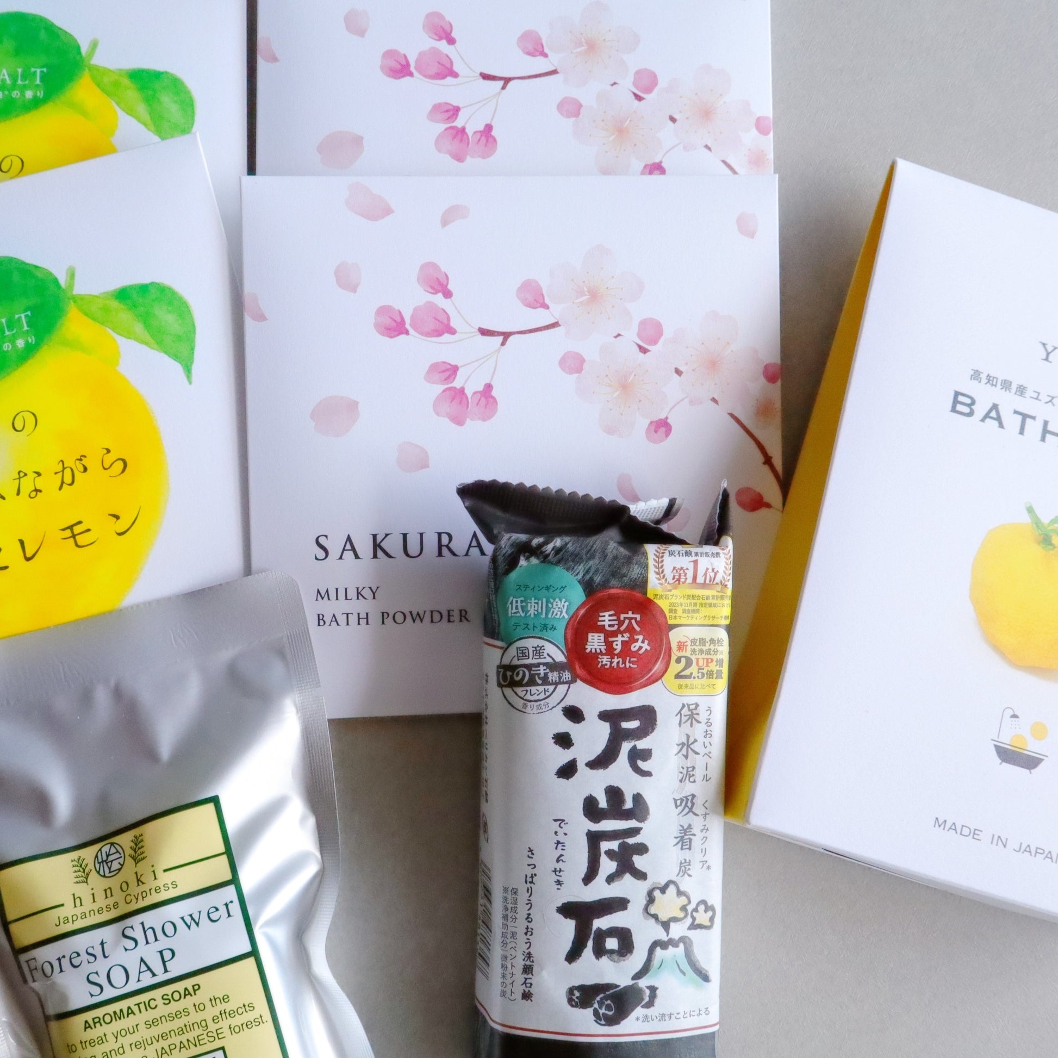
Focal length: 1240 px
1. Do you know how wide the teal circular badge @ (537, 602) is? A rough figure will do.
About 2 cm.
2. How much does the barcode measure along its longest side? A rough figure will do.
About 3 cm.
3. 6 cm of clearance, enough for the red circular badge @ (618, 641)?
Yes.
